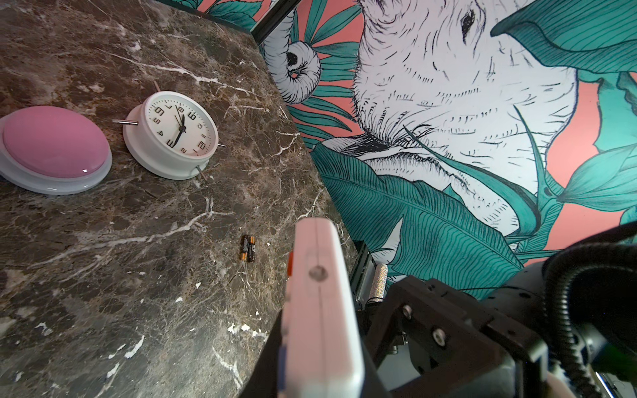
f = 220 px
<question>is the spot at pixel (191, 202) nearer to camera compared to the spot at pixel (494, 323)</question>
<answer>no</answer>
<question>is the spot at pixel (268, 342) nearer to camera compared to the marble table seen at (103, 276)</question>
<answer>yes</answer>
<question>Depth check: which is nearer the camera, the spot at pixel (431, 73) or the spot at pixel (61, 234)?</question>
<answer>the spot at pixel (61, 234)</answer>
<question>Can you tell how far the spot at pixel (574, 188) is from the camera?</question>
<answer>0.516 meters</answer>
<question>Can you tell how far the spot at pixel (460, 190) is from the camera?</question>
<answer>0.617 meters</answer>
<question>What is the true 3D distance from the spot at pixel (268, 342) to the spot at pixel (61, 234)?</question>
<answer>0.289 meters</answer>
